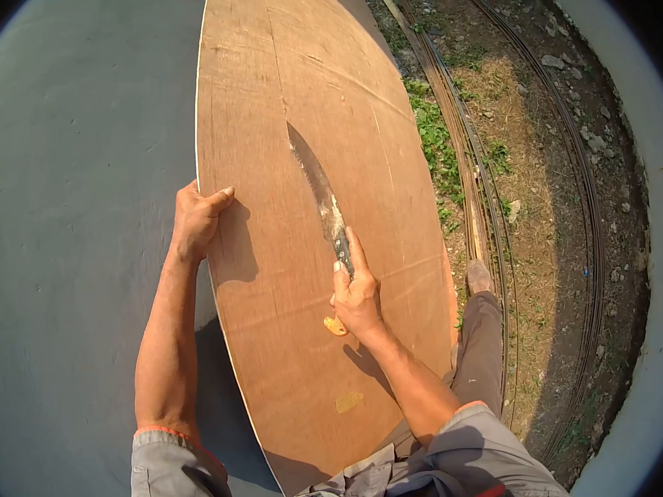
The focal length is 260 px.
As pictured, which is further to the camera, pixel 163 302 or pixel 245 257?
pixel 245 257

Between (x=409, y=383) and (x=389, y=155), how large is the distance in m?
0.701

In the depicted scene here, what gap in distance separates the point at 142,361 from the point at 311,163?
0.414m

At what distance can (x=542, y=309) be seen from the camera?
33.60 inches

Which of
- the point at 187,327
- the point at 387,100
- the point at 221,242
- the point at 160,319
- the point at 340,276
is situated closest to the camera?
the point at 160,319

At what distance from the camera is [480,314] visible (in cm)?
80.9

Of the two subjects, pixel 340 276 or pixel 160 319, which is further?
pixel 340 276

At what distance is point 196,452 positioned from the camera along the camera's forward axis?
190 mm

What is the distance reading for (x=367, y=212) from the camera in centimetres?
65.4

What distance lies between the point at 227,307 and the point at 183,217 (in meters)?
0.146

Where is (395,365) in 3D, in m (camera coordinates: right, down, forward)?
(0.097, 0.171, 0.342)

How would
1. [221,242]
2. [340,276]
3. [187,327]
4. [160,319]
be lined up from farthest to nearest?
[340,276], [221,242], [187,327], [160,319]

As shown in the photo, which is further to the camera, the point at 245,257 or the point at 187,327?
the point at 245,257

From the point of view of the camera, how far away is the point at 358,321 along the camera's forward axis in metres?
0.358

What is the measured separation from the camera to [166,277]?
275 mm

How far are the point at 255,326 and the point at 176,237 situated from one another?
0.608 feet

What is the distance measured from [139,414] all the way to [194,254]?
228 mm

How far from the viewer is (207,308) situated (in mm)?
387

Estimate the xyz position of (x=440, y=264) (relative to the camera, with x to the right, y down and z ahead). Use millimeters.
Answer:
(476, 63, 1040)

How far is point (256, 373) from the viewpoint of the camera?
0.366 meters

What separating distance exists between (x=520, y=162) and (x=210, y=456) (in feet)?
4.442

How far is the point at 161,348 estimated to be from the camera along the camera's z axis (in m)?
0.238

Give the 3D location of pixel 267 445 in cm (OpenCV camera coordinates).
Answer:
(-10.9, 35.4, 34.8)
